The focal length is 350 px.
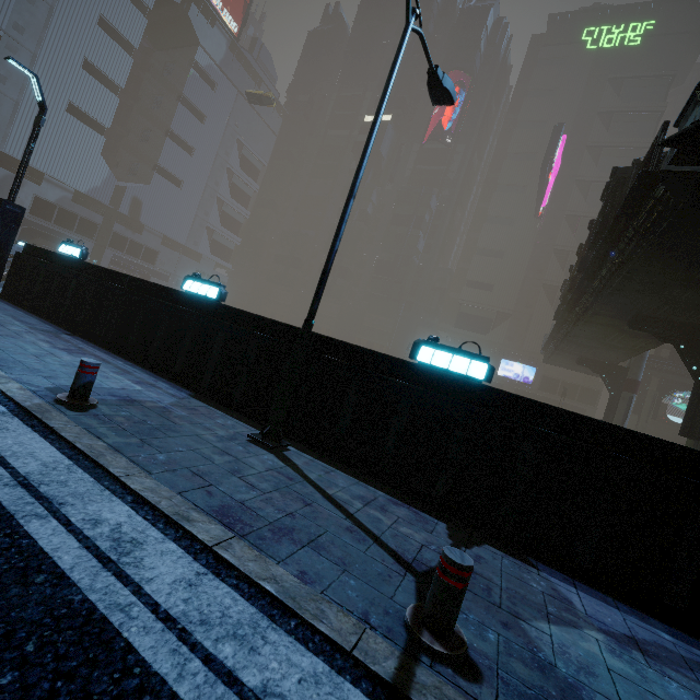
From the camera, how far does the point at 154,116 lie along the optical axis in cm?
5831

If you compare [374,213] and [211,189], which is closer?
[211,189]

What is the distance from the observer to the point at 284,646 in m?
2.08

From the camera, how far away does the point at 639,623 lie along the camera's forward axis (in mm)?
3768

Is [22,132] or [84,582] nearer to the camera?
[84,582]

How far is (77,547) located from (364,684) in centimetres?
199

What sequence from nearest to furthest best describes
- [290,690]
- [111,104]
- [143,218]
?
[290,690]
[111,104]
[143,218]

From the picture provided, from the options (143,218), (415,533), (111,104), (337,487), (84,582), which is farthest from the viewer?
(143,218)

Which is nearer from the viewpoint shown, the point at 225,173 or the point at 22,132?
the point at 22,132

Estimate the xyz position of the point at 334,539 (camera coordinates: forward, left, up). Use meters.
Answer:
(3.42, 0.16, -1.86)

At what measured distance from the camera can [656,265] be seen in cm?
1196

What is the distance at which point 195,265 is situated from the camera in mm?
66938

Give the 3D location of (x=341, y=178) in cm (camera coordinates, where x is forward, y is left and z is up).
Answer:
(7650, 179, 3741)

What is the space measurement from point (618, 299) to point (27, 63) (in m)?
63.5

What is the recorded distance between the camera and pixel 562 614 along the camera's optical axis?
3.45m

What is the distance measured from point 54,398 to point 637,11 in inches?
3647

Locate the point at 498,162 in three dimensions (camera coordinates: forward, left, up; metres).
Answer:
(66.12, -28.00, 35.44)

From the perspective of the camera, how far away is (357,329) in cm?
6900

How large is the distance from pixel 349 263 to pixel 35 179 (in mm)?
47349

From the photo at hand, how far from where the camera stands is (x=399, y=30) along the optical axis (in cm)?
7194

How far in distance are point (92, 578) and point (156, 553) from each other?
16.5 inches

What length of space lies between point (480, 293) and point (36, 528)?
64.3 meters

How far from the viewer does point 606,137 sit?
56.6 meters
